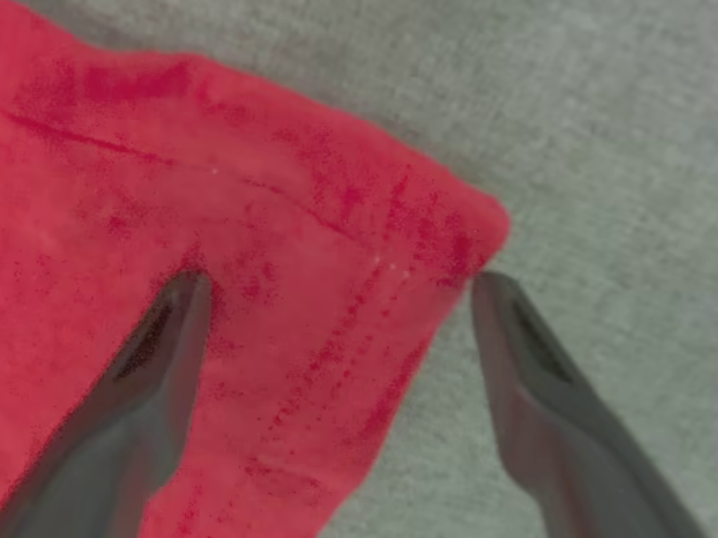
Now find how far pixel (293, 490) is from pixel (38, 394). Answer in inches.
around 1.9 inches
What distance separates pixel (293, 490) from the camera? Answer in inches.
around 4.8 inches
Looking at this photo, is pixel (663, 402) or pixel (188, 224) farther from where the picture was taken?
pixel (663, 402)
